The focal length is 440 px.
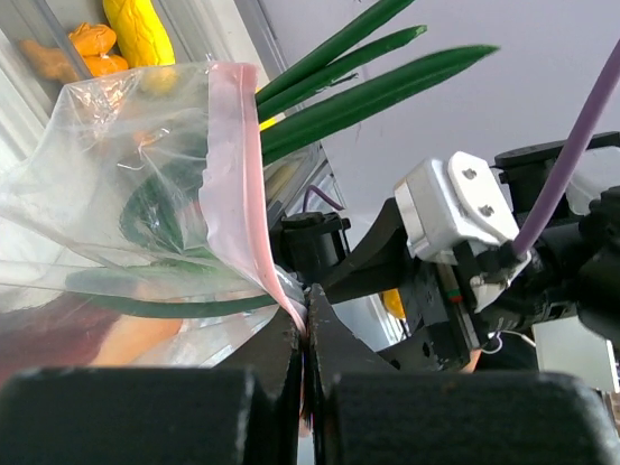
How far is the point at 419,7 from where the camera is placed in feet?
2.10

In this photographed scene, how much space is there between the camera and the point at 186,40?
1.808 ft

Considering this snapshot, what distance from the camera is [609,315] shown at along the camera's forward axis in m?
0.19

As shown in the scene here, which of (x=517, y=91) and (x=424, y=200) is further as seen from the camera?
(x=517, y=91)

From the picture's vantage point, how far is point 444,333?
21.7 cm

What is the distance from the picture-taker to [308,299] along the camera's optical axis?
13.1 centimetres

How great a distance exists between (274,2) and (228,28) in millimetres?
121

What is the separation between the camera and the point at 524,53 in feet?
2.06

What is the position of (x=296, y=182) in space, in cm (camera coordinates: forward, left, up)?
(68.4, 2.1, 7.8)

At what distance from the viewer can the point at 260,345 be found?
0.306 ft

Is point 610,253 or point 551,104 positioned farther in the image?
point 551,104

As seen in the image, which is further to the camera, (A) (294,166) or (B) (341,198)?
(B) (341,198)

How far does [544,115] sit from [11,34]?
2.208 ft

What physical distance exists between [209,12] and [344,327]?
0.61m

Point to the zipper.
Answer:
(241, 180)

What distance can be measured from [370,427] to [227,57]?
65.3 centimetres

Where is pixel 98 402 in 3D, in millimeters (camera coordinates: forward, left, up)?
(33, 16, -13)

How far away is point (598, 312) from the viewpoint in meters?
0.20
